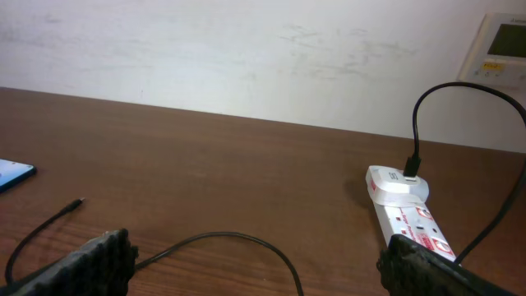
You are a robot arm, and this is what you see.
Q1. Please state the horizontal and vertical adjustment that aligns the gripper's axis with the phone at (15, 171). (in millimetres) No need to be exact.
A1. left: 352, then down: 117

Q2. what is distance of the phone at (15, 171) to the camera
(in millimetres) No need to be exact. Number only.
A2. 377

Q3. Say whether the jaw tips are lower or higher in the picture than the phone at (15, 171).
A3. lower

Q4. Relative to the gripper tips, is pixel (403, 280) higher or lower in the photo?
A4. lower

